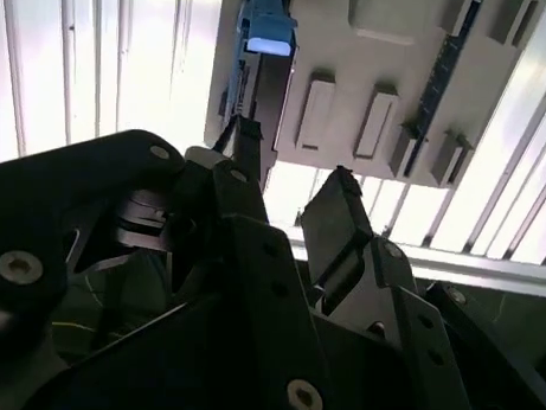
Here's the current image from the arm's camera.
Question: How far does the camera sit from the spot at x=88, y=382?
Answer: 0.060 metres.

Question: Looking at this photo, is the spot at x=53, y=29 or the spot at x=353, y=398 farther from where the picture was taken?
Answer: The spot at x=53, y=29 is the farther one.

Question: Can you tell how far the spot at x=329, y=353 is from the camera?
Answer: Estimated at 0.084 metres.

